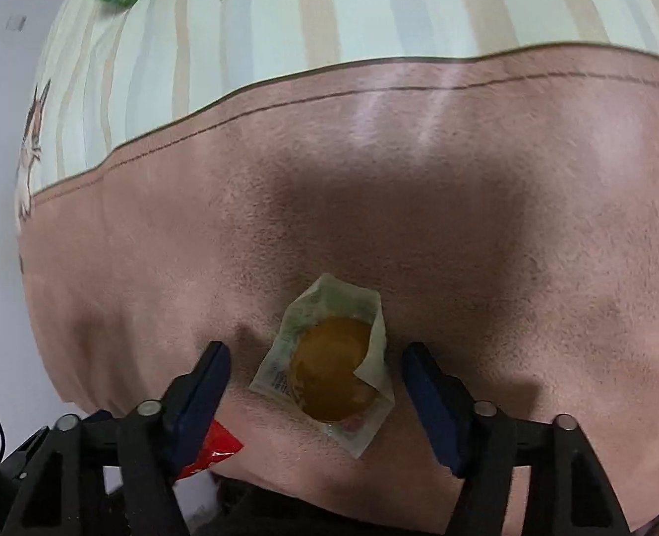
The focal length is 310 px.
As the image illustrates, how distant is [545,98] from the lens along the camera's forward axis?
65mm

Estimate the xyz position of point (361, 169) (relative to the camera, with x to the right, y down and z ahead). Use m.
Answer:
(0.010, -0.031, 0.094)

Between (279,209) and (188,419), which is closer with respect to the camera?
(188,419)

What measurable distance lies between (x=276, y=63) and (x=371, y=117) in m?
0.044

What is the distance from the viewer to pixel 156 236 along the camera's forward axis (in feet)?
0.465

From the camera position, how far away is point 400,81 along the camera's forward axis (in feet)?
0.269

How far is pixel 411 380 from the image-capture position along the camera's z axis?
0.301 ft

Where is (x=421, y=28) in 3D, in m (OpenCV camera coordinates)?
(0.031, -0.077, 0.073)

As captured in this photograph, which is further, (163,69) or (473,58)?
(163,69)

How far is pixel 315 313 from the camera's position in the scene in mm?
111

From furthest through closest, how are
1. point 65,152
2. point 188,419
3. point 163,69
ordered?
point 65,152 > point 163,69 > point 188,419

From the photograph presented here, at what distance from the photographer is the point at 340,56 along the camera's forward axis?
86 millimetres

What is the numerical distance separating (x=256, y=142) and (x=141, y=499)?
0.115 meters

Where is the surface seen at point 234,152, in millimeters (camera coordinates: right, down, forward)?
(-37, -46, 111)

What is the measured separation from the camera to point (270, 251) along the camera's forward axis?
114 millimetres

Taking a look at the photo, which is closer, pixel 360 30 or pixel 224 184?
pixel 360 30

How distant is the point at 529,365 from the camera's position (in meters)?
0.088

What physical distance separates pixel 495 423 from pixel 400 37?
0.115 m

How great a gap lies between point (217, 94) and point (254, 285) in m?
0.083

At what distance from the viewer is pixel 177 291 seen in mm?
146

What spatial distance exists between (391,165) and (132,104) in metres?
0.154

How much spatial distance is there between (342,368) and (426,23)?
0.385ft

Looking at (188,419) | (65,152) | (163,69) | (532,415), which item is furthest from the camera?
(65,152)
